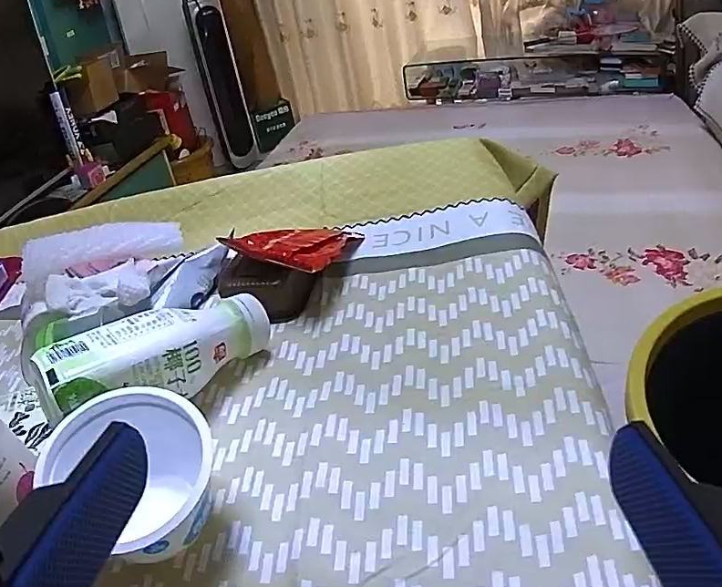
(1) Depth reading at the surface at (655,252)?
1: 2.150 m 2: 6.583 m 3: 3.762 m 4: 1.228 m
Solution: 4
(2) quick q: the surface at (665,226) under 2 m from the cam?
1: Yes 2: No
Solution: 1
(3) Need depth of the surface at (117,197) from the camera.
1: 1.991 m 2: 5.201 m 3: 3.218 m 4: 1.232 m
Solution: 1
(4) Need depth of the surface at (265,425) from the camera.
1: 0.100 m 2: 0.315 m 3: 0.215 m 4: 0.147 m
Solution: 2
(5) The surface at (196,240) or the surface at (578,339): which one is farther away from the camera?
1: the surface at (578,339) 2: the surface at (196,240)
Solution: 2
